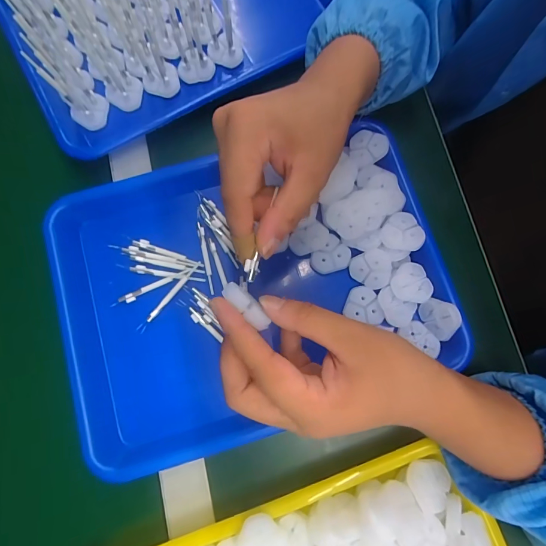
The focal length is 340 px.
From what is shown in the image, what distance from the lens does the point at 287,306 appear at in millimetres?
218

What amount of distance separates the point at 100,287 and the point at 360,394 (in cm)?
25.1

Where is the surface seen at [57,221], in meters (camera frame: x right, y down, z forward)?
(-0.193, -0.046, 0.305)

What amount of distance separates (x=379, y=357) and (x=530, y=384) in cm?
12.9

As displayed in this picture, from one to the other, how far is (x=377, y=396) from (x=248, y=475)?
166 mm

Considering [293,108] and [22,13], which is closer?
[293,108]

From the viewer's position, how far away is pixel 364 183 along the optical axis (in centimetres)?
31.7

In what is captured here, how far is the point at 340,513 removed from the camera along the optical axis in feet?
0.876

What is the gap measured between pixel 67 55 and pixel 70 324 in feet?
0.884

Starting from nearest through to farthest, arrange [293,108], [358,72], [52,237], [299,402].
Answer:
[299,402], [293,108], [358,72], [52,237]

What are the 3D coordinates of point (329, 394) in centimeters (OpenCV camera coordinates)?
(3.2, 6.8, 19.2)

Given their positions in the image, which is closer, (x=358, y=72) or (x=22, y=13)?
(x=358, y=72)

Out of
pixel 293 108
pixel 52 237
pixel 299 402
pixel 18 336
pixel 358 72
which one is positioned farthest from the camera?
pixel 18 336

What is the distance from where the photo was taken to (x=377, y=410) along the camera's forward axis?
0.198 meters

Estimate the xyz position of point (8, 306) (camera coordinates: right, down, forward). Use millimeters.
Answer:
(-307, 39, 396)

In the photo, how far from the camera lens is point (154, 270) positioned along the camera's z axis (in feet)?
1.045

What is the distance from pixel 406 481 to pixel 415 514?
0.071 feet

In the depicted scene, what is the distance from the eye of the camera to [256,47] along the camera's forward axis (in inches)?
14.62

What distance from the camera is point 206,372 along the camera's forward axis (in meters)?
0.320

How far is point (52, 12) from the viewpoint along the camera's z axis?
1.153 feet

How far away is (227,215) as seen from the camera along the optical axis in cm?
21.4

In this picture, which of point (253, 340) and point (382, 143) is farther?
point (382, 143)

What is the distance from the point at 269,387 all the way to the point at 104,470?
0.577ft
